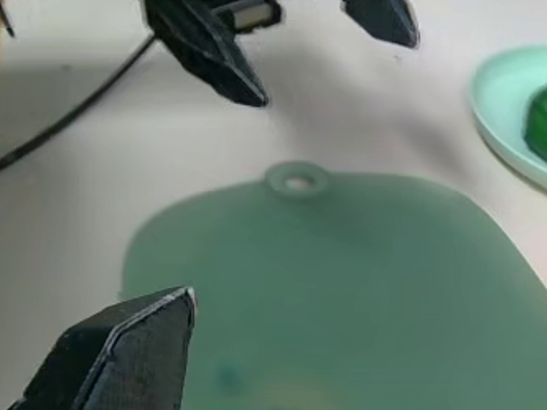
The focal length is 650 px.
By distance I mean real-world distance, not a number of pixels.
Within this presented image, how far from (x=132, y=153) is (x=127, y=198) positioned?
3.9cm

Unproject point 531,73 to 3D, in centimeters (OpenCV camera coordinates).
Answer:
(20.2, -10.4, 49.8)

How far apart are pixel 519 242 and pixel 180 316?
30.2 centimetres

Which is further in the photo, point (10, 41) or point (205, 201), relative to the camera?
point (10, 41)

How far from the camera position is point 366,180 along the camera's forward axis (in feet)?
1.265

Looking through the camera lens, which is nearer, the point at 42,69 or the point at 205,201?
the point at 205,201

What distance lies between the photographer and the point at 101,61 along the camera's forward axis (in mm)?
466

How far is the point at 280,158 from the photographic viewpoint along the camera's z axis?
39.8 centimetres

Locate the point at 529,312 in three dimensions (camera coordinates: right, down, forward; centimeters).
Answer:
(12.9, 5.4, 31.2)

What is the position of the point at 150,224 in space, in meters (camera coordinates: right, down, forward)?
(-0.062, 0.011, 0.346)

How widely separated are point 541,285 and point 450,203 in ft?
0.243

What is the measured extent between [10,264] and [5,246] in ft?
0.042

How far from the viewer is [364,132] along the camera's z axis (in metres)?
0.427

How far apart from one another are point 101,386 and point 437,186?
34.1cm

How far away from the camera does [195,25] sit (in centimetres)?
26.9

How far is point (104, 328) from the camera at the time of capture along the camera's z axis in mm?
77

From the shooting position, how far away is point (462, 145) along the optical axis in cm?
42.4

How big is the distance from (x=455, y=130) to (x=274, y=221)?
0.162 metres

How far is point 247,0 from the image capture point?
31.1 centimetres

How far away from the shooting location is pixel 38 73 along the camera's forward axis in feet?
1.476
